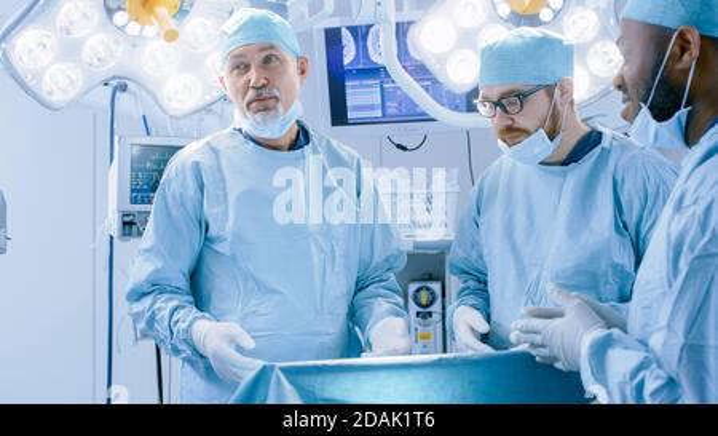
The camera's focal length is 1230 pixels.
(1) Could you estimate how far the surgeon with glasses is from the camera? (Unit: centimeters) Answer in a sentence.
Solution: The surgeon with glasses is at a depth of 264 centimetres.
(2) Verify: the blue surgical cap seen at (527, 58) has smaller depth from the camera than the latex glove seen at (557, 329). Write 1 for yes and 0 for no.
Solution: 0
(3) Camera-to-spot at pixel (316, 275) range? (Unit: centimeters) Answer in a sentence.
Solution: The distance from the camera to the spot at pixel (316, 275) is 264 centimetres.
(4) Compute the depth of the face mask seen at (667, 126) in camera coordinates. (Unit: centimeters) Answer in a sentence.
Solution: Relative to the camera, the face mask seen at (667, 126) sits at a depth of 221 centimetres.
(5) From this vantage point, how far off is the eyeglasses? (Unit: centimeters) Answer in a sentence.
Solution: The distance between the lens and the eyeglasses is 266 centimetres.
